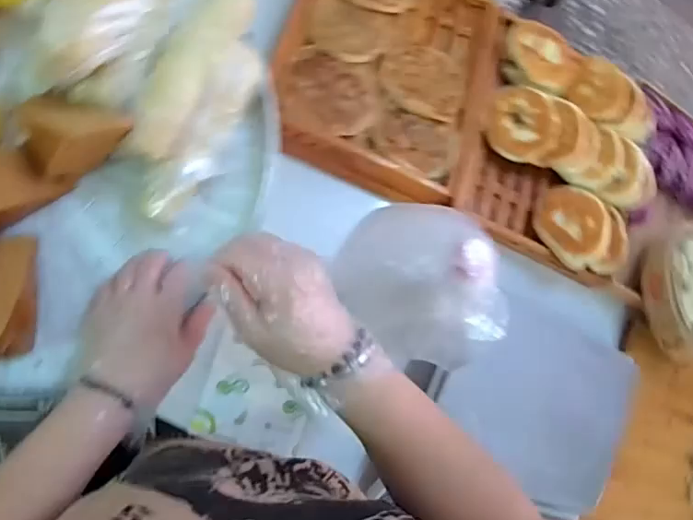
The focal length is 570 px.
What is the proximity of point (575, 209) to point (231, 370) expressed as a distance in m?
0.540

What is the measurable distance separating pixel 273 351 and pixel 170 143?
21.3 centimetres

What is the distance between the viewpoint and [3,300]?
39.9 cm

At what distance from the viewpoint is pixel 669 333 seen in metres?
0.797

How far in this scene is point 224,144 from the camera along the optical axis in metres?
0.501

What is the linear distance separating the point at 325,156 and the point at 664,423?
28.86 inches

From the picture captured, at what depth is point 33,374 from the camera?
0.457 metres

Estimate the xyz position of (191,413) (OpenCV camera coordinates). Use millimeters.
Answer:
(-185, 194, 669)

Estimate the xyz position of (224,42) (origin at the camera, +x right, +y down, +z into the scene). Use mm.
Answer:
(-106, -197, 477)

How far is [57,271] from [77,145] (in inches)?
5.02

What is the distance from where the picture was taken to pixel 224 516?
11.77 inches

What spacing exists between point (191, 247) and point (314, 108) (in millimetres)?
312

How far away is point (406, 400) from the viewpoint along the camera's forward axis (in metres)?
0.405

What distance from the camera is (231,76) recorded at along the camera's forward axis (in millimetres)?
488

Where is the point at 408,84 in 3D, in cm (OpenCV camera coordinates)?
(9.6, -24.8, 79.1)

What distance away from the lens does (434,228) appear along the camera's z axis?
46.0 cm

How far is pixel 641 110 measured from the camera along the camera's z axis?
0.861 metres

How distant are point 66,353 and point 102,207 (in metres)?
0.143
